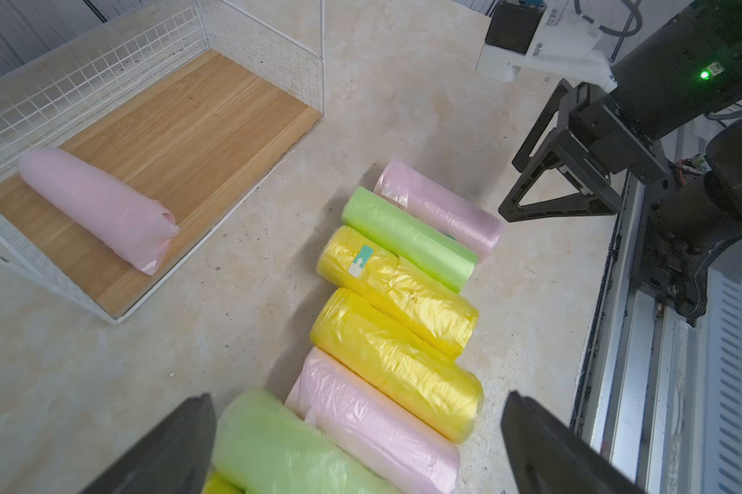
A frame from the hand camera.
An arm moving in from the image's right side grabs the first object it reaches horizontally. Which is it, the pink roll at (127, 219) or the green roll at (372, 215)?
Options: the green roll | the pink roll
the green roll
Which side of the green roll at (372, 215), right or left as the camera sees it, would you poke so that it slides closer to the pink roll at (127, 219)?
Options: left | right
right
